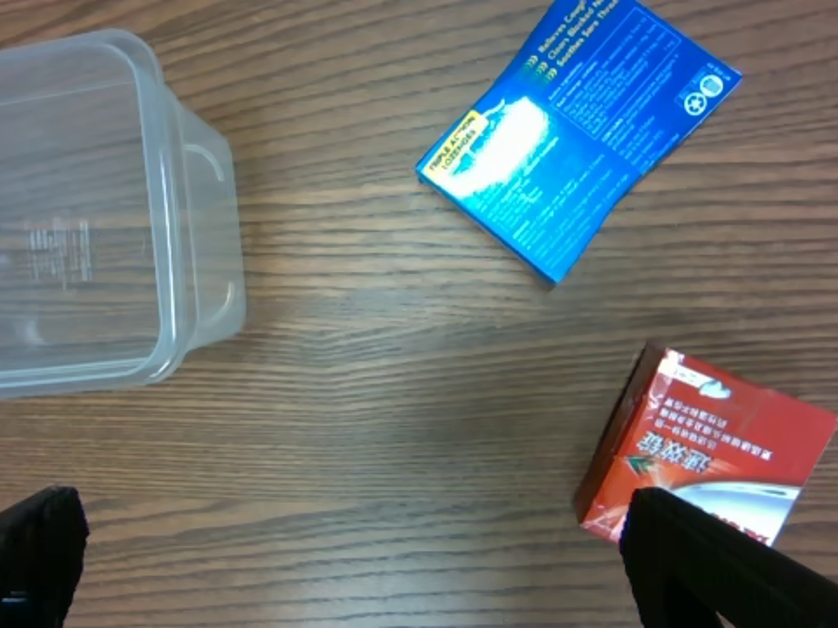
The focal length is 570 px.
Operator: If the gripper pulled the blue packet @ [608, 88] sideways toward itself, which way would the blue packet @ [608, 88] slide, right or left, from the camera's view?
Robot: left
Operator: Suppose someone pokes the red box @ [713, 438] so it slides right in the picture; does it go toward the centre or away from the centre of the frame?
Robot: away from the centre
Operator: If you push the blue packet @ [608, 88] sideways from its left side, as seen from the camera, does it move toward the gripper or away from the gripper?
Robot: away from the gripper
